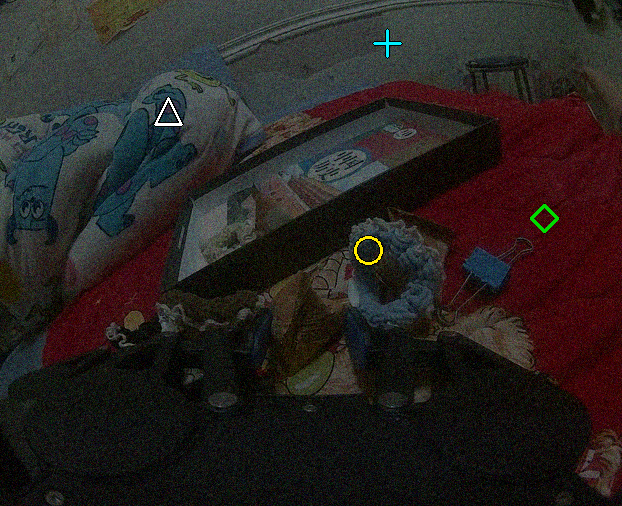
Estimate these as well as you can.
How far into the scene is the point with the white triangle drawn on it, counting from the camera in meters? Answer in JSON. {"value_m": 0.383}
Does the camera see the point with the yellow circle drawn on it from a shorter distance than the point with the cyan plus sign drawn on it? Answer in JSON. {"value": true}
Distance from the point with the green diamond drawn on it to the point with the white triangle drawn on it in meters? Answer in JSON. {"value_m": 0.487}
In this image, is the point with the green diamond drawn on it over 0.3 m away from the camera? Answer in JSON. {"value": false}
